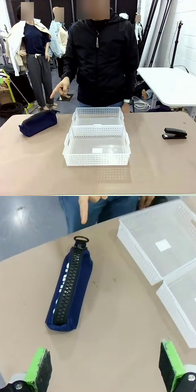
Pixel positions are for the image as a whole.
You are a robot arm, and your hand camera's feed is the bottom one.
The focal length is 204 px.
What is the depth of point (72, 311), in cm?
46.6
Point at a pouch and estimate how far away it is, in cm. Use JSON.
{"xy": [70, 287], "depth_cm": 43.0}
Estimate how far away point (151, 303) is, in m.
0.546
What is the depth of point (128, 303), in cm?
53.7
